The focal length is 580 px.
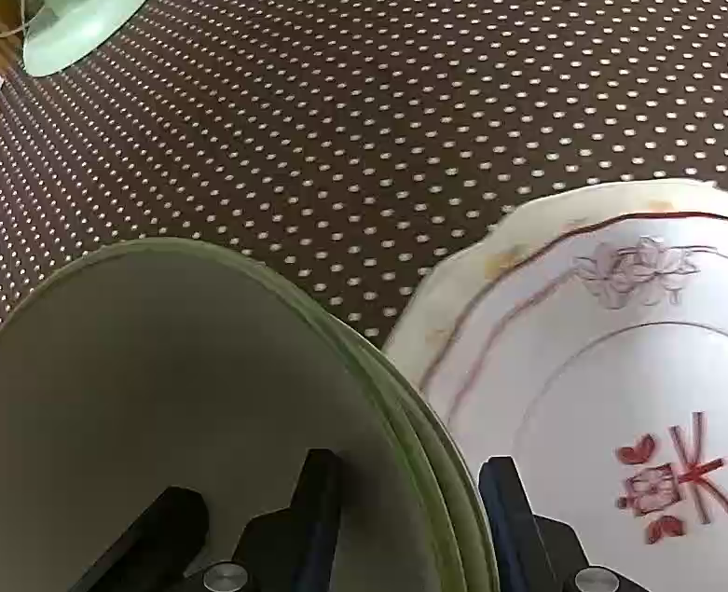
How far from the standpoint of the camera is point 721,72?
243 millimetres

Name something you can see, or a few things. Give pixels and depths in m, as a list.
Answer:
- table (411, 61): 0.305 m

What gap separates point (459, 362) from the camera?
178 mm

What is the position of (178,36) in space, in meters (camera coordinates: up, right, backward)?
(0.198, -0.144, -0.392)

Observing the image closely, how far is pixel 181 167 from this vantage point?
0.33 meters

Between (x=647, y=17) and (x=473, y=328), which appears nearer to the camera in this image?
(x=473, y=328)

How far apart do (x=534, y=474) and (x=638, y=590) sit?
11.2 centimetres

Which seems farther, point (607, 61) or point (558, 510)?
point (607, 61)

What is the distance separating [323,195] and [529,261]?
0.428 ft

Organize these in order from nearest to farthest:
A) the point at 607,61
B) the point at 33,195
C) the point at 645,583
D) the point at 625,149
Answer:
1. the point at 645,583
2. the point at 625,149
3. the point at 607,61
4. the point at 33,195

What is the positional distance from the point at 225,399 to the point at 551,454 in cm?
11.2

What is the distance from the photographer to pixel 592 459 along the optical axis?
173mm

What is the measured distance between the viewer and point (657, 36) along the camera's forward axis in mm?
264

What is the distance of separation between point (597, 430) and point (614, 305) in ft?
0.14

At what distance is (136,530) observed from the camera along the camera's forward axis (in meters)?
0.11

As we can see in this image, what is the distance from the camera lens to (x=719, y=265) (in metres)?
0.17

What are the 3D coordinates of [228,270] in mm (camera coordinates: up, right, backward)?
(4, -22, -91)

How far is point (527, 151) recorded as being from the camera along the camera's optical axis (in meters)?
0.26
